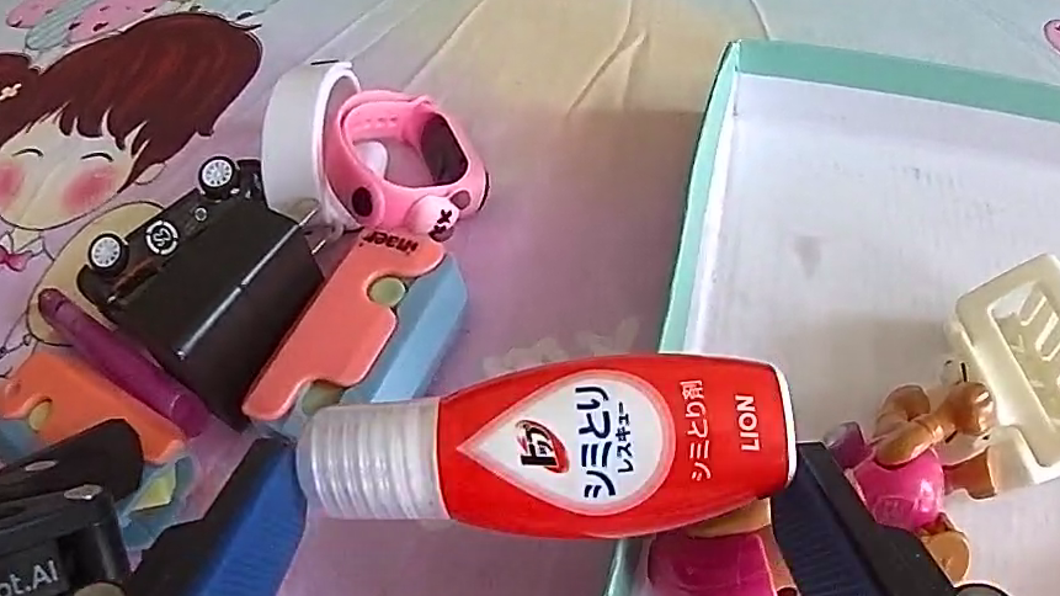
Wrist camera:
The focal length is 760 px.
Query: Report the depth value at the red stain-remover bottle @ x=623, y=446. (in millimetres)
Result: 104 millimetres.
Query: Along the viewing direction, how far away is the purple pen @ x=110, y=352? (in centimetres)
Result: 19.9 centimetres.
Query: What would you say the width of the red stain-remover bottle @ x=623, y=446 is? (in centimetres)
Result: 2.5 centimetres.
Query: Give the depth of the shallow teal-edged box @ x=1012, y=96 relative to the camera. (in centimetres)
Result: 21.5 centimetres.
